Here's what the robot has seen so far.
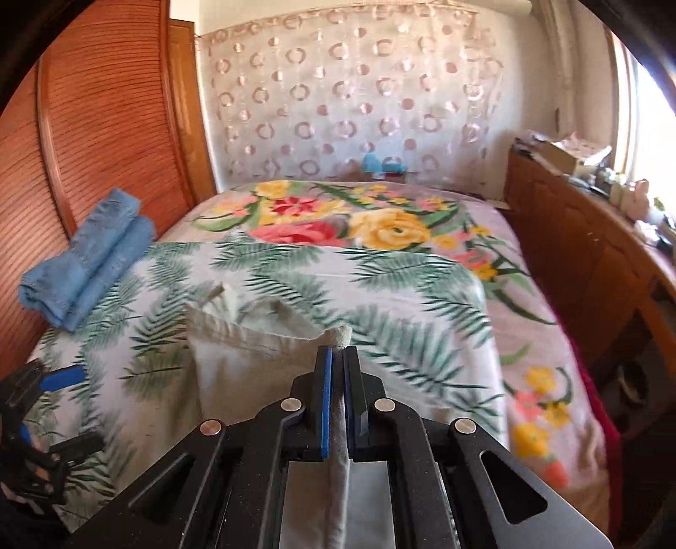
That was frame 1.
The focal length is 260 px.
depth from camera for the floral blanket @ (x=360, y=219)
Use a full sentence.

Along the camera's viewing axis, the floral blanket @ (x=360, y=219) is 91.2 cm out.

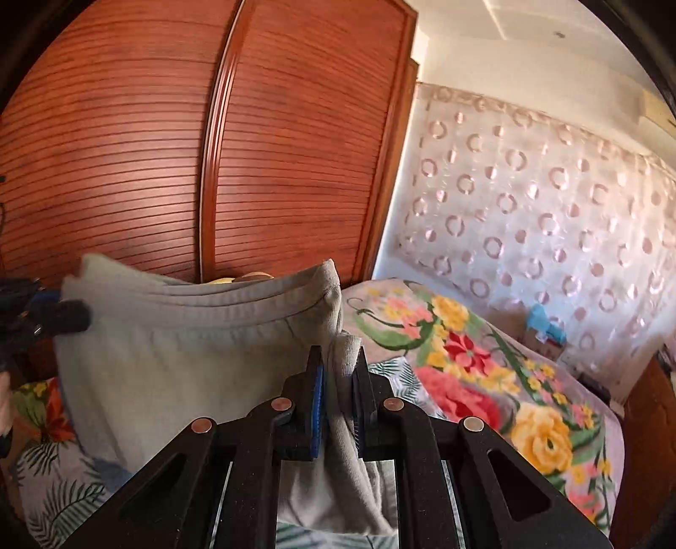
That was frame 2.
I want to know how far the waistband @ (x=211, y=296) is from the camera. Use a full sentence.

The z-distance from the camera to the waistband @ (x=211, y=296) is 14.0 cm.

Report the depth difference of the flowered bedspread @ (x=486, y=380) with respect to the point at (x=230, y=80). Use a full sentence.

Depth-wise, the flowered bedspread @ (x=486, y=380) exceeds the point at (x=230, y=80) by 27.3 cm.

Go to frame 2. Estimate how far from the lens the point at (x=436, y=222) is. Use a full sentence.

The distance from the camera to the point at (x=436, y=222) is 175.7 cm.

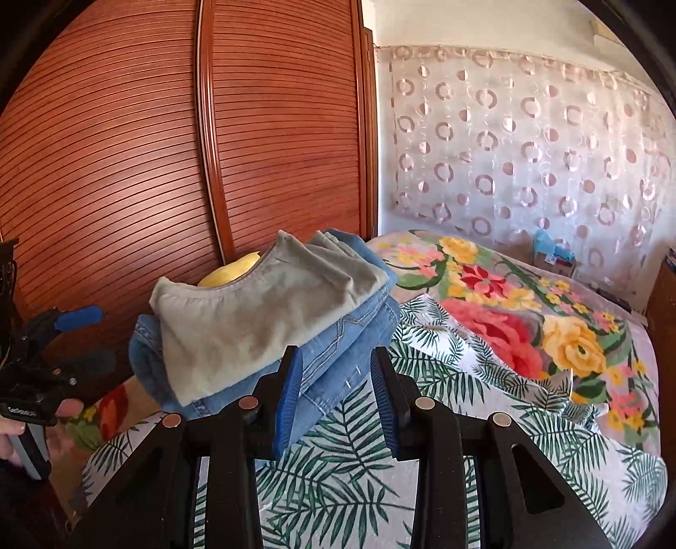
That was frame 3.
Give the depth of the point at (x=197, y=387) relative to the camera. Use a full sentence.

The z-distance from the camera to the point at (x=197, y=387) is 16.9 cm.

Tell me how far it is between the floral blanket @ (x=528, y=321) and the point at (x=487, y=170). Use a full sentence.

A string stretched from the floral blanket @ (x=528, y=321) to the point at (x=487, y=170) would measure 121.9 cm.

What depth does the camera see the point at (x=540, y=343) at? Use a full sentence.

The camera sees the point at (x=540, y=343) at a depth of 60.4 cm.

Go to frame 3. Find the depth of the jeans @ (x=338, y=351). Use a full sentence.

The camera sees the jeans @ (x=338, y=351) at a depth of 24.8 cm.

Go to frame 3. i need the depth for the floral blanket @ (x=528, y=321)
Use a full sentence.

From the lens, the floral blanket @ (x=528, y=321) is about 67.0 cm away.

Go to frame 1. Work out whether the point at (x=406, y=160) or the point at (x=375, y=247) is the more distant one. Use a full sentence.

Seen from the camera, of the point at (x=406, y=160) and the point at (x=375, y=247) the further one is the point at (x=406, y=160).

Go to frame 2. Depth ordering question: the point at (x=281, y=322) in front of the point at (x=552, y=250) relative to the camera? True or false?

True

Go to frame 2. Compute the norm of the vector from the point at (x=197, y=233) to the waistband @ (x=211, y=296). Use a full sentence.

As the crow flies, the point at (x=197, y=233) to the waistband @ (x=211, y=296) is 58.9 cm.

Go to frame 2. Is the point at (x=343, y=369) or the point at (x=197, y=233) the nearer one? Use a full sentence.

Between the point at (x=197, y=233) and the point at (x=343, y=369), the nearer to the camera turns out to be the point at (x=343, y=369).

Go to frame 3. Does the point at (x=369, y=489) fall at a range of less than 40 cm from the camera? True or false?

True

